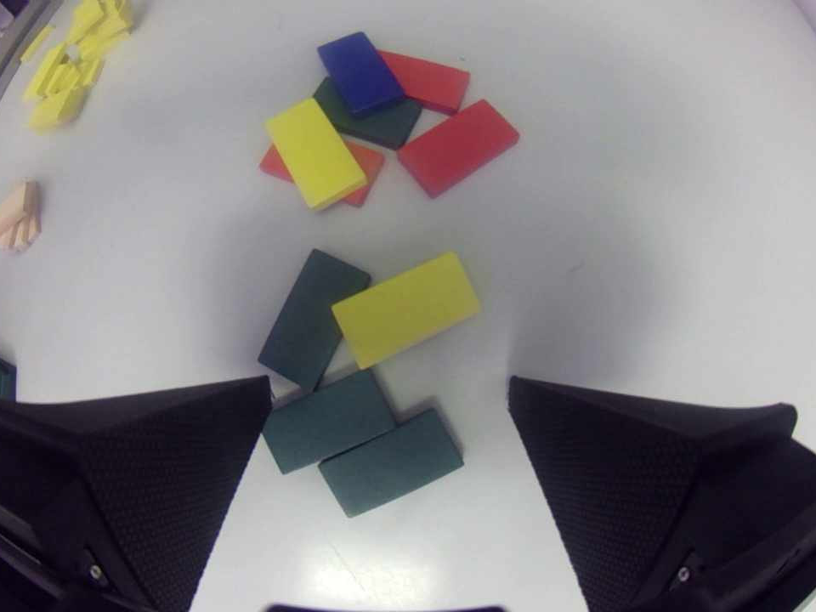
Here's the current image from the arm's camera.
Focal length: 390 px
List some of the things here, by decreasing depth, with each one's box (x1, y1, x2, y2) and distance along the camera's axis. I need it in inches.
red block: [378, 50, 470, 115]; 5.3 in
dark green block: [314, 77, 422, 149]; 5.2 in
blue block: [318, 32, 405, 119]; 5.2 in
red block: [259, 141, 385, 207]; 5.1 in
red block: [396, 99, 519, 198]; 5.1 in
yellow block: [266, 98, 366, 210]; 4.9 in
dark green block: [258, 249, 371, 391]; 4.8 in
yellow block: [332, 252, 481, 369]; 4.7 in
dark green block: [263, 370, 395, 473]; 4.6 in
dark green block: [319, 409, 463, 517]; 4.4 in

